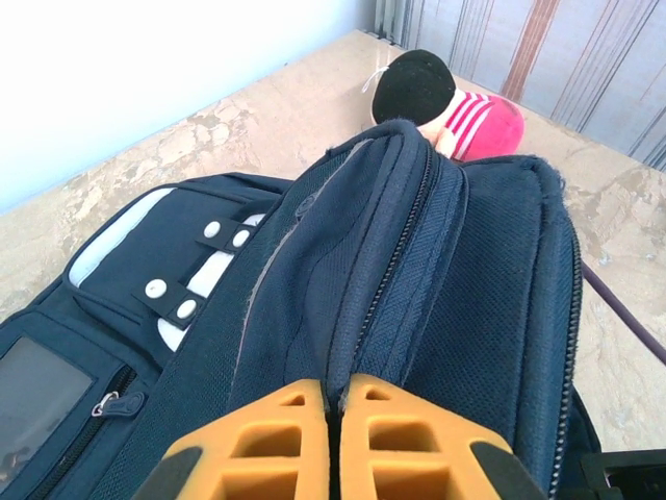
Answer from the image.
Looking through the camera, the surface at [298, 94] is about 58.5 centimeters away.
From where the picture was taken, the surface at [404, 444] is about 7.3 centimeters away.
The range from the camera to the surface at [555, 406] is 8.5 centimeters.
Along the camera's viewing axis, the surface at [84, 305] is 32.4 centimeters out.
